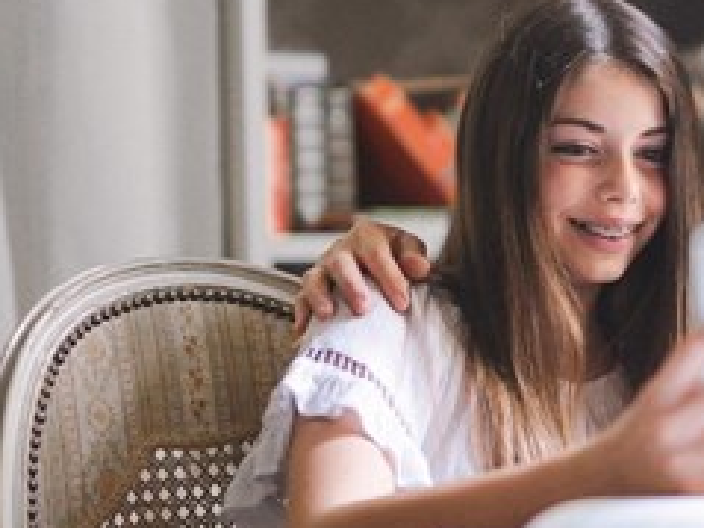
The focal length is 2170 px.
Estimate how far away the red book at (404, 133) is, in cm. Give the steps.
Opposite edges: (387, 76), (387, 205)
Real span ≈ 17.5 cm
Span in the image = 205 − 76 = 129 px
Distance = focal length × real span ÷ span in the image = 2170 × 17.5 ÷ 129 = 294.4 cm
